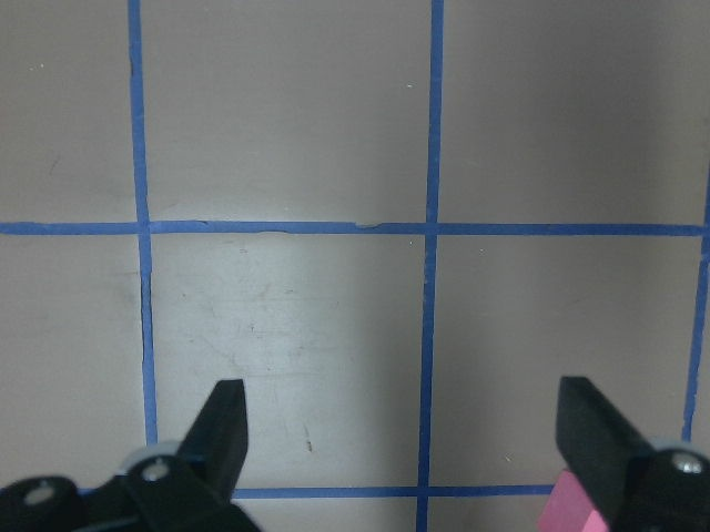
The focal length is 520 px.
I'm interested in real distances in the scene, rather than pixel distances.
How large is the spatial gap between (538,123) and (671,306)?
0.197m

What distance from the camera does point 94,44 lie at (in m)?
0.404

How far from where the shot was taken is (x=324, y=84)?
415 mm

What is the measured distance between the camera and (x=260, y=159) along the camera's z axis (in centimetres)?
42.1

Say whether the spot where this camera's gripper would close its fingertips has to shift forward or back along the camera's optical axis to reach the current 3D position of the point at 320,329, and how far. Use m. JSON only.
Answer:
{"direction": "forward", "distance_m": 0.283}

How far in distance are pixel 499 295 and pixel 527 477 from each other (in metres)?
0.170

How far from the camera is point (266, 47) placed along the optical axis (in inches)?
16.10

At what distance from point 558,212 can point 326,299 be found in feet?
0.682

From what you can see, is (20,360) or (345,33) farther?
(20,360)

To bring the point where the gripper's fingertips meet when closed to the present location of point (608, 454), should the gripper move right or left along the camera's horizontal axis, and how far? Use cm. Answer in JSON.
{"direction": "right", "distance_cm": 4.2}

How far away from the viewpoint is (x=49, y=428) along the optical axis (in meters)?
0.446

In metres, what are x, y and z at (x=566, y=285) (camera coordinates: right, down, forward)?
(0.173, 0.018, 0.444)

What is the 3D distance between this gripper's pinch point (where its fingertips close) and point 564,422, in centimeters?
4.7

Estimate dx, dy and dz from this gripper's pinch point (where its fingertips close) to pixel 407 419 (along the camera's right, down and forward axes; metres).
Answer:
(0.027, 0.098, 0.297)

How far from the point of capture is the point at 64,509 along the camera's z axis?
0.091 meters

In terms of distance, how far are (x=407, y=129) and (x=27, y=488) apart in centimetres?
37.4

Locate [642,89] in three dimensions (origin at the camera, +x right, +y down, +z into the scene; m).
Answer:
(0.228, -0.143, 0.422)

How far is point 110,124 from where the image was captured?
413 millimetres

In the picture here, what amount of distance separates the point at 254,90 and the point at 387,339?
232 mm

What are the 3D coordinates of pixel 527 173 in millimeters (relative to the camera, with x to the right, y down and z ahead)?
(135, -75, 429)

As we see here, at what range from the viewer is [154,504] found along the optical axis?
0.289 ft

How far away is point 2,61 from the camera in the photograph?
40.3 centimetres

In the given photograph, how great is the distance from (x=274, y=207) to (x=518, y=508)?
346mm

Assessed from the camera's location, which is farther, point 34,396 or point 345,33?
point 34,396

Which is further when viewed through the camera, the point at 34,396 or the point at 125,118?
the point at 34,396
